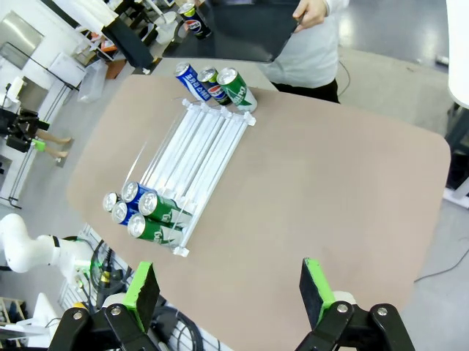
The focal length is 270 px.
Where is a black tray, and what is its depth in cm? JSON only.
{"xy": [251, 31], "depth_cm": 55.6}
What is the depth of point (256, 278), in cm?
52.8
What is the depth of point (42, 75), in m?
3.113
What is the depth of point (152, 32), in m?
2.613
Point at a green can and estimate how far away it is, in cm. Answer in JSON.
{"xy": [230, 80], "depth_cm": 56.5}
